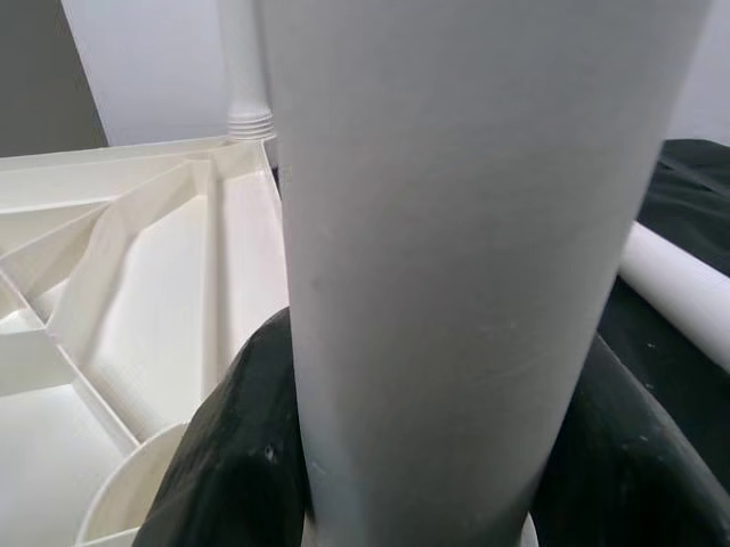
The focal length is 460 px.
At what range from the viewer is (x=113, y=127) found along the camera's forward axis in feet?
1.791

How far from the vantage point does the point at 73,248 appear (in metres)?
0.307

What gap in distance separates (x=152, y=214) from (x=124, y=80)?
260mm

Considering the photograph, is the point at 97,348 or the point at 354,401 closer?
the point at 354,401

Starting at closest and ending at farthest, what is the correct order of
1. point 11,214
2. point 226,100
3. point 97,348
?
point 97,348 < point 11,214 < point 226,100

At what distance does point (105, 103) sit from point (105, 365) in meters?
0.440

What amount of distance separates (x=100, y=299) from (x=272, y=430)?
0.248 m

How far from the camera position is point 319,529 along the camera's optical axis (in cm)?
6.6

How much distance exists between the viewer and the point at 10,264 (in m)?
0.287

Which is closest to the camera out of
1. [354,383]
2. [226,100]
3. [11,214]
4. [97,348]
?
[354,383]

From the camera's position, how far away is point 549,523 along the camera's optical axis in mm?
61

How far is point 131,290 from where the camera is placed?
0.880 ft

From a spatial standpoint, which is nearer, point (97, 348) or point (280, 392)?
point (280, 392)

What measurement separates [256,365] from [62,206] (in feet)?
1.305

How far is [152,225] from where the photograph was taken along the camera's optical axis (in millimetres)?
340

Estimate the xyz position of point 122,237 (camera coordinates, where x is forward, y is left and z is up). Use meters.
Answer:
(0.323, 0.170, 0.020)

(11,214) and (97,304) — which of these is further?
(11,214)

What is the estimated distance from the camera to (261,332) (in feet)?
0.227

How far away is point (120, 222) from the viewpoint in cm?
34.3

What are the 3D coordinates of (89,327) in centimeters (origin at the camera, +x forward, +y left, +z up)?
(23.7, 14.2, -3.2)

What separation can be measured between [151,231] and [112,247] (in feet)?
0.096

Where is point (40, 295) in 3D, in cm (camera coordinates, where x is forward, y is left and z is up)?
(26.7, 18.9, -1.8)

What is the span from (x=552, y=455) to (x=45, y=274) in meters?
0.317
